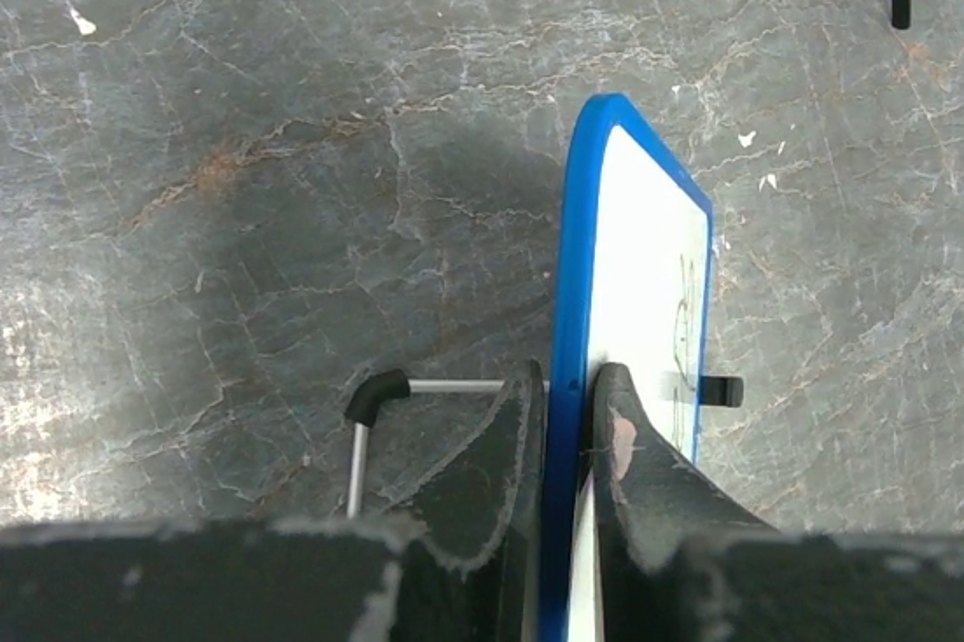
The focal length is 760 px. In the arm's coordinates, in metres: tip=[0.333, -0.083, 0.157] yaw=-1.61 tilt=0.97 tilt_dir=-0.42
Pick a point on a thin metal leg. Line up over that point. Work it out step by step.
Thin metal leg: at (357, 467)
Going straight down, the gripper lands at: (384, 334)
Error right in the picture ≈ -0.010 m
Error up in the picture ≈ -0.047 m
Picture right, in the arm's axes = (cos(yaw), sin(yaw)) = (cos(-1.61), sin(-1.61)) = (-0.039, -0.999)
Picture up, in the arm's axes = (-sin(yaw), cos(yaw)) = (0.999, -0.039)
Move = error right × picture right + error up × picture up = -0.010 × (-0.039, -0.999) + (-0.047) × (0.999, -0.039) = (-0.047, 0.012) m
New position = tip + move = (0.333, -0.083) + (-0.047, 0.012) = (0.286, -0.071) m
Distance to move = √((-0.047)² + 0.012²) = 0.049 m
Lined up before the move (within 0.02 m)? 0.049 ≥ 0.02, so no
